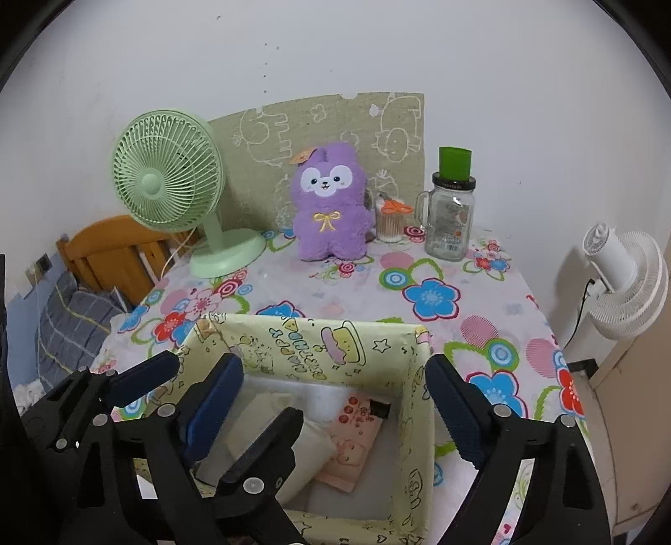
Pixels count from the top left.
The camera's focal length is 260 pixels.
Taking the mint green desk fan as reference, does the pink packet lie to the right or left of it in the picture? right
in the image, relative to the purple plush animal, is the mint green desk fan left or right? left
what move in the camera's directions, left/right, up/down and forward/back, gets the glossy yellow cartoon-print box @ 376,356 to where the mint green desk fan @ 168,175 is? left by 27 centimetres, up by 22 centimetres, forward by 9 centimetres
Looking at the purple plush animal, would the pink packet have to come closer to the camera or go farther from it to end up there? farther
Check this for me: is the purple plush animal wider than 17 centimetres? no
